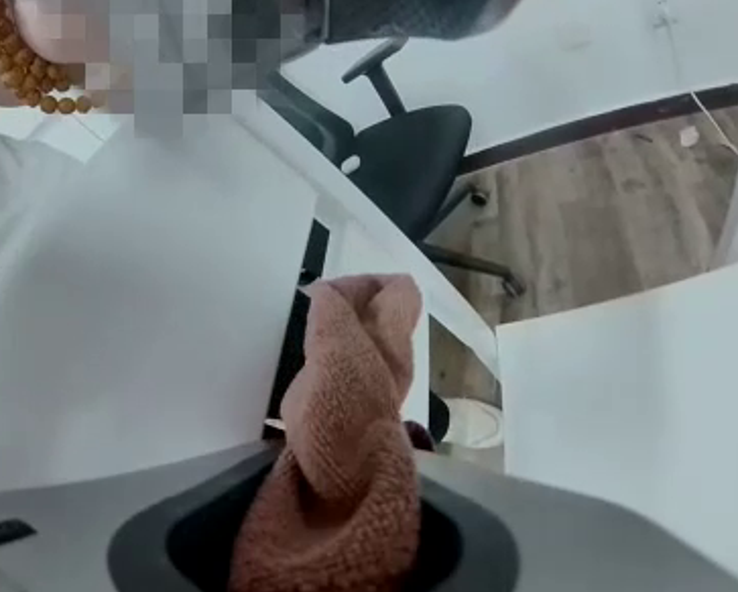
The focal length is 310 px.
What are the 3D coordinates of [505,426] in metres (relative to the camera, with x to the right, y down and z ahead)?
(0.164, 0.154, 0.343)

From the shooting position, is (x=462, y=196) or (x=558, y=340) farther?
(x=462, y=196)

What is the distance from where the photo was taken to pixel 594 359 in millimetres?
312

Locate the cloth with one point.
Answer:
(348, 397)

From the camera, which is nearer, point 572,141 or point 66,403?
point 66,403

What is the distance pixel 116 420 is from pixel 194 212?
3.23 inches

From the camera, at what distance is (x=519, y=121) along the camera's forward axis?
0.935m

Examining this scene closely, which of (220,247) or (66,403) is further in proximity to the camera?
(220,247)

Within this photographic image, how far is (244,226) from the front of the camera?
127mm

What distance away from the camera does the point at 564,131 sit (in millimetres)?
919

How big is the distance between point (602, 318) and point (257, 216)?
38.0 centimetres

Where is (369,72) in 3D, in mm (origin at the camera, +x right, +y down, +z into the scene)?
(15, -587, 699)

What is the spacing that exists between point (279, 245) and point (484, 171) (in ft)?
3.937

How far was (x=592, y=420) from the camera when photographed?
0.289 metres

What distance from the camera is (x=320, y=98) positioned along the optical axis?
91.3 cm

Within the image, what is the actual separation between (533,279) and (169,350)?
93.1 centimetres

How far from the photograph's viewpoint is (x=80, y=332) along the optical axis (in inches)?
2.70

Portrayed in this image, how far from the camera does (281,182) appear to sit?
0.151 m
